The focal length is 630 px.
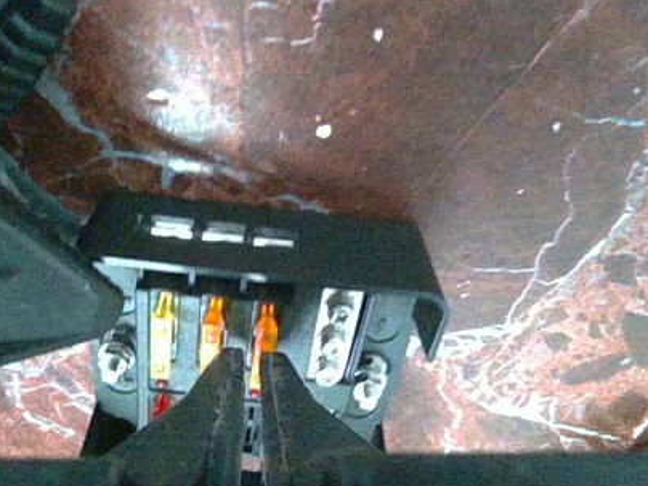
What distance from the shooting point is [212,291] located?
0.481 ft

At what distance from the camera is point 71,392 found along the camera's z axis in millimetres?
196

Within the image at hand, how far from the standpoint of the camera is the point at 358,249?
0.149m

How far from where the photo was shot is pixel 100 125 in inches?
5.92

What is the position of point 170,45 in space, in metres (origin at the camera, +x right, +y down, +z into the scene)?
(-0.035, -0.044, 0.141)

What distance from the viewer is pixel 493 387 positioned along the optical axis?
20.2 centimetres

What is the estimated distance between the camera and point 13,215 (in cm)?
10.4

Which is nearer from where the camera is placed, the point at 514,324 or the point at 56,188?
the point at 56,188

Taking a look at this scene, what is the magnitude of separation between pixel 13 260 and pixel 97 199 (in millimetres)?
51

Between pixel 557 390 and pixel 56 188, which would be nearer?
pixel 56 188

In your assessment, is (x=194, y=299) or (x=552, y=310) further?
(x=552, y=310)

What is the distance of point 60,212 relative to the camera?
0.475 feet

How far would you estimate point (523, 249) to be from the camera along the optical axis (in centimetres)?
17.5

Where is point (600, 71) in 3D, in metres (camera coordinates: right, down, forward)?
(0.061, -0.038, 0.150)

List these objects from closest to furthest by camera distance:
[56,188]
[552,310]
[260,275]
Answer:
[260,275] → [56,188] → [552,310]

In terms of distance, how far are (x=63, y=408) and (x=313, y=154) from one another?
0.400ft

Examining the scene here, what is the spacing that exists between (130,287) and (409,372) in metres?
0.093

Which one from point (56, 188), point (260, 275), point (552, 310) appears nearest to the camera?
point (260, 275)

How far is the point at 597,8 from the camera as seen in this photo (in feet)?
0.469

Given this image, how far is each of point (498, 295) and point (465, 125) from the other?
53 mm

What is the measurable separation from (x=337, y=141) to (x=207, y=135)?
3.2 centimetres

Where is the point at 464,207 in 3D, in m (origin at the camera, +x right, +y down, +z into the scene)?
(0.036, -0.009, 0.167)
